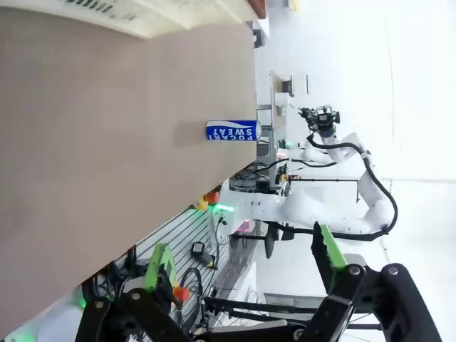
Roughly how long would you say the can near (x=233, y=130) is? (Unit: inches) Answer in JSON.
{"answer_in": 5.2}
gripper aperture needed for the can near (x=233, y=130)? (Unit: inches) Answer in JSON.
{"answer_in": 2.0}
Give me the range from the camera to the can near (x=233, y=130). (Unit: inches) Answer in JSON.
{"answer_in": 24.2}
